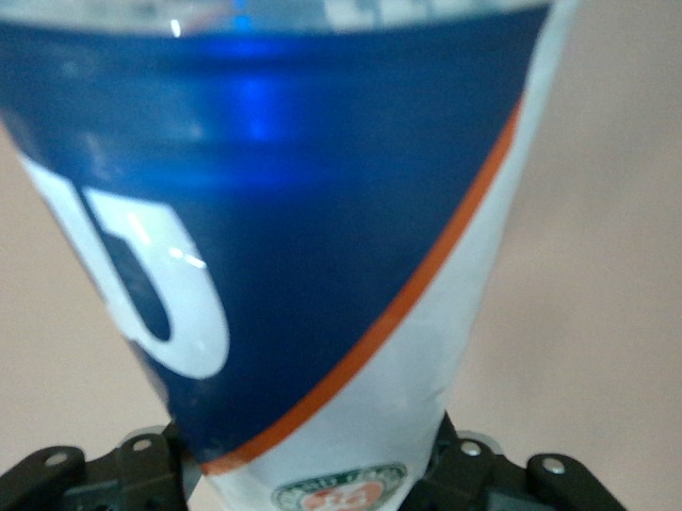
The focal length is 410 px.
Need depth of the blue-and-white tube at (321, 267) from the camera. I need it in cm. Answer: 8.4
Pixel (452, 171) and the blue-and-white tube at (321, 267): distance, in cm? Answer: 4.6
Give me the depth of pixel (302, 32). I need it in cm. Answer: 9.2
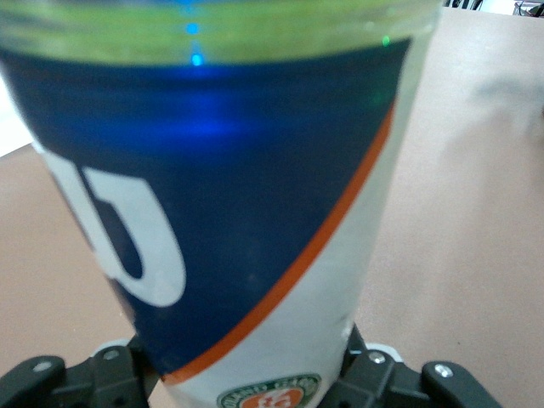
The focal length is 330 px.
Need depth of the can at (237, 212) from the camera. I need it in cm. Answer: 5.6
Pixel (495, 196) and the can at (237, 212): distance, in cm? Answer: 35.9
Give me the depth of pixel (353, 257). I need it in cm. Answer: 8.7
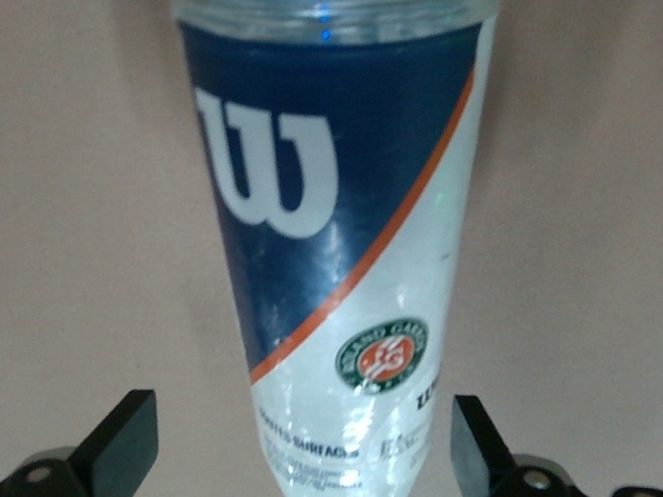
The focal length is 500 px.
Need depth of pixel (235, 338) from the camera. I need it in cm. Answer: 24.4
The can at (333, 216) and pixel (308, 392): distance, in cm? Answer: 6.5
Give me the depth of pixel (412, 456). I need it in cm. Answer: 18.3
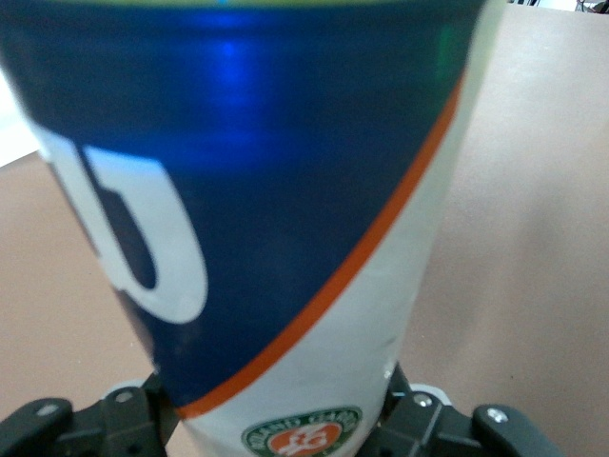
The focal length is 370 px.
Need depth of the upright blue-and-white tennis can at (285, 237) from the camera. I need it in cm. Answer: 6.6
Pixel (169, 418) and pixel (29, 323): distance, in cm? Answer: 17.7
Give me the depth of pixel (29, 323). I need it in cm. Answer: 24.1
